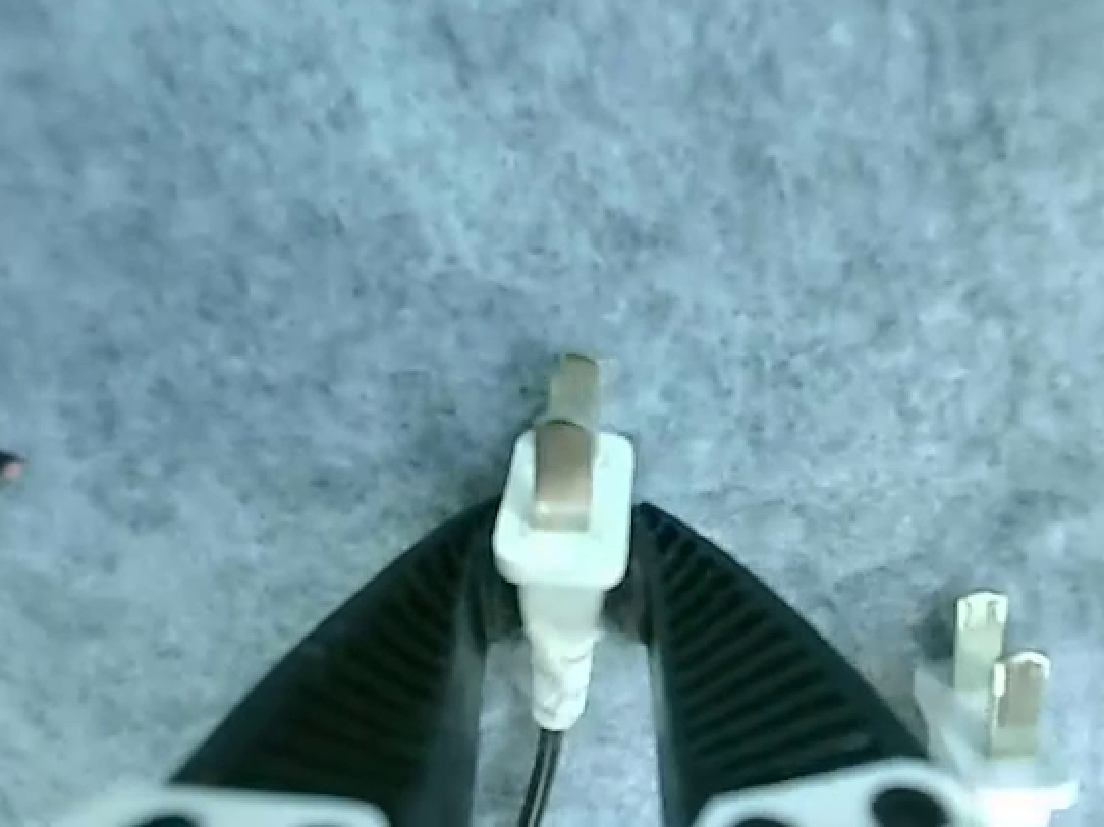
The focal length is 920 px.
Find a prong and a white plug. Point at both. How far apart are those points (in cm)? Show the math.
Prong: at (982, 612), depth ≈ 12.7 cm
White plug: at (982, 695), depth ≈ 13.0 cm
Difference across the image ≈ 1.3 cm
Depth difference = 13.0 - 12.7 = 0.3 cm
Straight-line distance = √(difference across the image² + depth difference²) = √(1.3² + 0.3²) = 1.3 cm
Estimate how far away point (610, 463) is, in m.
0.11
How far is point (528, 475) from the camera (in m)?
0.10
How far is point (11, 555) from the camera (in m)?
0.12
